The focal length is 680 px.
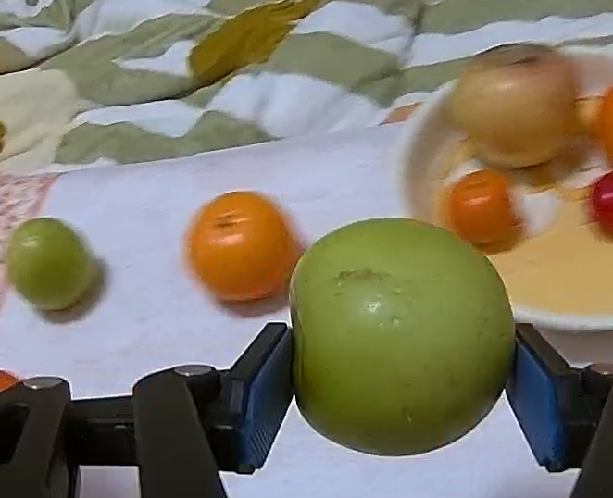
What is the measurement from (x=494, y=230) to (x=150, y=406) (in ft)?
0.875

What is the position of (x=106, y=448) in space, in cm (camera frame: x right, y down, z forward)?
(-2.9, 2.9, 9.4)

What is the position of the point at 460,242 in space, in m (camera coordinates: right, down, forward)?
(0.029, -0.001, 0.129)

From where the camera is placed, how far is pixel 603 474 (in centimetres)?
6.8

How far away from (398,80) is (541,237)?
1.498ft

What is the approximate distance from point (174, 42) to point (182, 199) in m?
0.525

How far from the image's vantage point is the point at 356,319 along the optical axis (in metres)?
0.118

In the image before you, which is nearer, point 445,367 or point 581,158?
point 445,367

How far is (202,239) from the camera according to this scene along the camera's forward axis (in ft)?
1.139

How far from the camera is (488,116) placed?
1.120 ft

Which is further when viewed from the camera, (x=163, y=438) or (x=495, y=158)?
(x=495, y=158)

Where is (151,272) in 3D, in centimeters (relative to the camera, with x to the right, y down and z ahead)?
(-9.1, 1.5, 39.9)

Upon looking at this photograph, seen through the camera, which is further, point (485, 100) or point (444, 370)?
point (485, 100)

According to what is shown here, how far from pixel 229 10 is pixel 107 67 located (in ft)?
0.641

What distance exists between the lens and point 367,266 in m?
0.123

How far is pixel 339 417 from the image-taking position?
0.122 m

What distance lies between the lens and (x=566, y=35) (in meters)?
0.730

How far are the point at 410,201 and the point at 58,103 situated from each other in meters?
0.654

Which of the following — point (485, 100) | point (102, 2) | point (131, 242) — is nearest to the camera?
point (485, 100)

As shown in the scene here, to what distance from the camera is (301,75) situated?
715 millimetres

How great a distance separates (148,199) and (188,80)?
43.3cm

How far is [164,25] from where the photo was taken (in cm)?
91.5

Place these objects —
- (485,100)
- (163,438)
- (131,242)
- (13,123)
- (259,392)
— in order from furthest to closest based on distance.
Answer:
(13,123), (131,242), (485,100), (259,392), (163,438)
